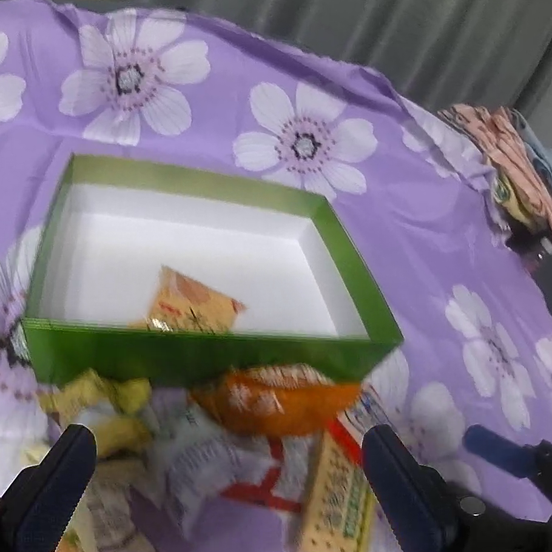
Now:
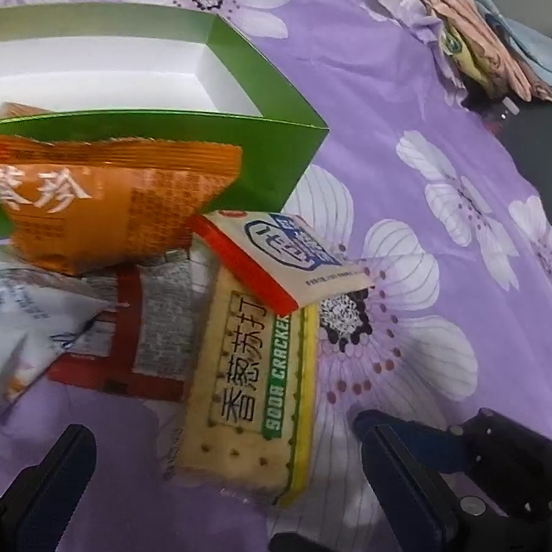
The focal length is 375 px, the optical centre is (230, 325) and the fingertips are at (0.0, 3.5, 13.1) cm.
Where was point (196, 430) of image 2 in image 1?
[309, 531]
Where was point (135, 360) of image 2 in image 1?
[274, 487]
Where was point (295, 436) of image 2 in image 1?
[360, 538]
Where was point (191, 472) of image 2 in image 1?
out of view
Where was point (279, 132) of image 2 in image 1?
[374, 345]
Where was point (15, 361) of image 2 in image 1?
[211, 486]
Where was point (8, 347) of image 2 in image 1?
[212, 479]
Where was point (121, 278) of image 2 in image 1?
[269, 436]
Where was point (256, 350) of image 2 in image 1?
[344, 485]
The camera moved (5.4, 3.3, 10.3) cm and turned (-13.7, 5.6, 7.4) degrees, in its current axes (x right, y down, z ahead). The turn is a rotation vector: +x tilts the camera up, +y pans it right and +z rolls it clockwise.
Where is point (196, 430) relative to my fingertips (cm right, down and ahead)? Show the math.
Match in image 1: (309, 531)
Lens distortion: too large to triangulate
Estimated depth ≈ 13.1 cm
Right of the camera = (x - centre x) × depth / focal length = (196 - 230) × 13.1 / 375 = -1.2 cm
Down from the camera = (y - centre y) × depth / focal length = (430 - 325) × 13.1 / 375 = 3.7 cm
From the fingertips = (right, down, depth) - fingertips = (-1.2, 3.7, 13.1) - (0.0, 3.5, 13.1) = (-1.2, 0.2, 0.0) cm
Between the fingers? yes
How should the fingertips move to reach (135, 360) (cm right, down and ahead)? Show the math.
Match in image 1: (274, 487)
Lens distortion: too large to triangulate
Estimated depth ≈ 14.7 cm
Right of the camera = (x - centre x) × depth / focal length = (135 - 230) × 14.7 / 375 = -3.7 cm
Down from the camera = (y - centre y) × depth / focal length = (360 - 325) × 14.7 / 375 = 1.4 cm
From the fingertips = (right, down, depth) - fingertips = (-3.7, 1.4, 14.7) - (0.0, 3.5, 13.1) = (-3.7, -2.1, 1.6) cm
Between the fingers? no
